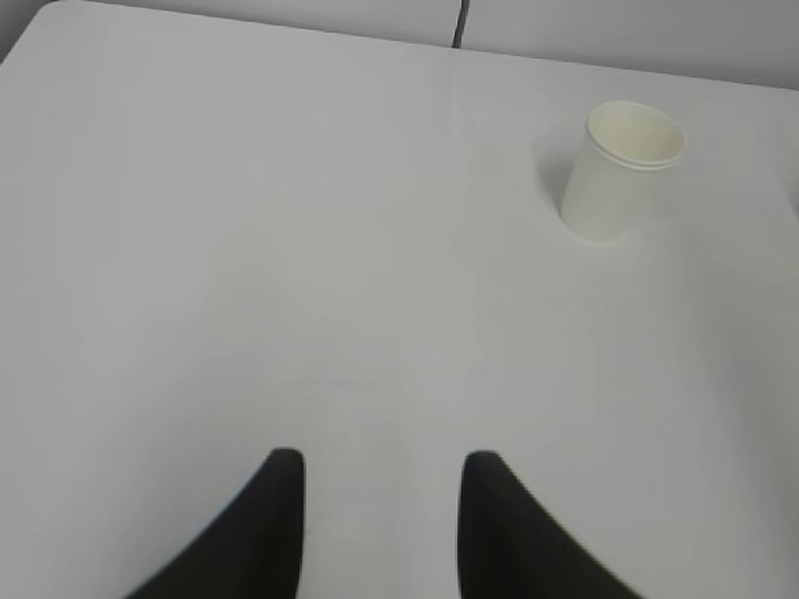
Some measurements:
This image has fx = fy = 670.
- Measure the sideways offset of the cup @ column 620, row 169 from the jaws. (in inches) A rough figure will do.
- 6 in to the right
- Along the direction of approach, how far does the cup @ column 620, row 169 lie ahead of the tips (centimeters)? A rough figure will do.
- about 36 cm
